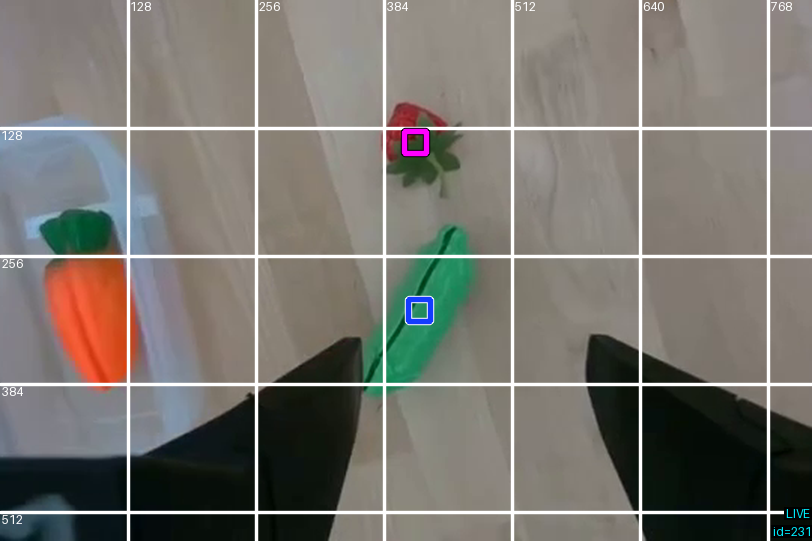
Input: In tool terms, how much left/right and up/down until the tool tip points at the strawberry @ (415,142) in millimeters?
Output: 17 millimeters left / 33 millimeters up
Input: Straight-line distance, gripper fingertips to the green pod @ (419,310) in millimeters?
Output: 128 millimeters
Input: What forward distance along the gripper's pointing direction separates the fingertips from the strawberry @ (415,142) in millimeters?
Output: 141 millimeters
